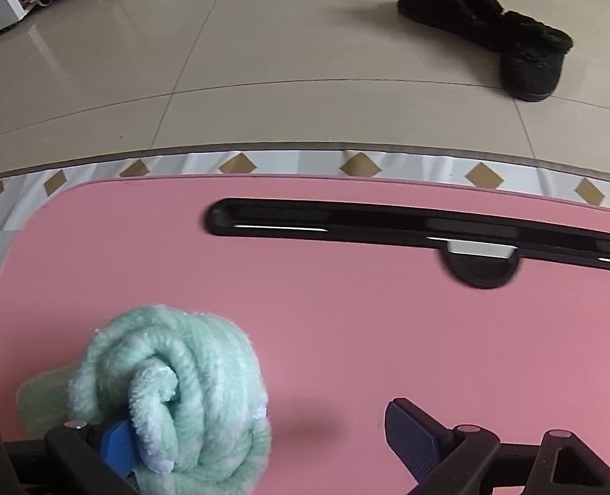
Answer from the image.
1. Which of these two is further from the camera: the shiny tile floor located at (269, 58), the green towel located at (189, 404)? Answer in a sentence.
In terms of distance to the camera, between the shiny tile floor located at (269, 58) and the green towel located at (189, 404) the larger belongs to the shiny tile floor.
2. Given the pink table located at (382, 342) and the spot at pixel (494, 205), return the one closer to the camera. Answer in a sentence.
Between the pink table located at (382, 342) and the spot at pixel (494, 205), the one that comes first in depth is the pink table located at (382, 342).
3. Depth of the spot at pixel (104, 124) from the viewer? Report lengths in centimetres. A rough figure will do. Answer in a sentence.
The spot at pixel (104, 124) appears at a camera distance of 71 centimetres.
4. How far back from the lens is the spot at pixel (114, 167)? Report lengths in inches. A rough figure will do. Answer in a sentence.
The spot at pixel (114, 167) lies at roughly 25 inches from the camera.
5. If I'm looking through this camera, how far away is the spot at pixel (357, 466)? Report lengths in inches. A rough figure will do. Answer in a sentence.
The estimated depth of the spot at pixel (357, 466) from the camera is 6 inches.
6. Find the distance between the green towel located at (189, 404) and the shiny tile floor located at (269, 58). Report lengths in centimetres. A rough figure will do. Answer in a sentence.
The green towel located at (189, 404) and the shiny tile floor located at (269, 58) are 76 centimetres apart.
